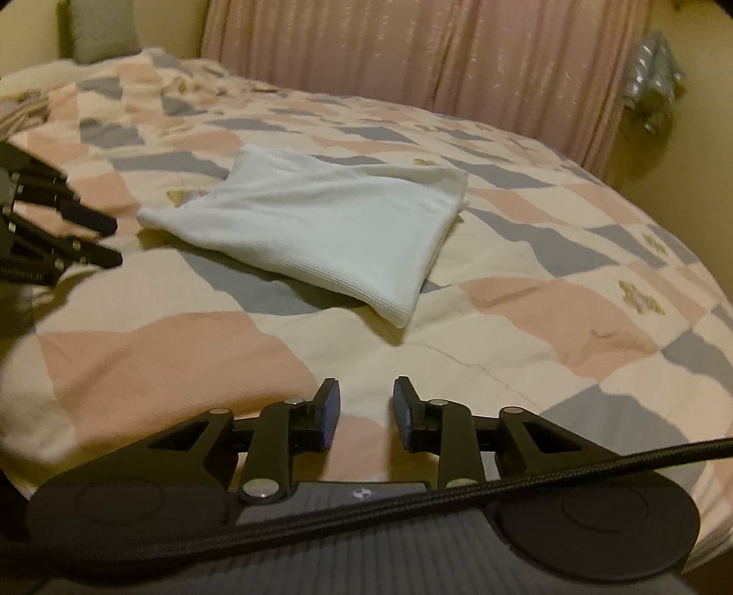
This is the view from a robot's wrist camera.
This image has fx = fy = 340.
The point at (330, 147) is at a depth of 53 centimetres.
The segment joining the point at (429, 240) and the point at (544, 199) has a length of 40 centimetres.
In this photo, of the point at (197, 351) and the point at (429, 240), the more distant one is the point at (429, 240).
In camera coordinates, the point at (544, 199) has a depth of 51 centimetres.
Seen from the camera, the point at (363, 244) lies at a depth of 24 centimetres.
The distance between the camera and the point at (312, 78) comes out to 166 centimetres.
In this image, the depth of the point at (162, 243) is roughly 23 centimetres.
The real-world distance between the point at (312, 78) and the point at (197, 351) is approximately 206 centimetres.
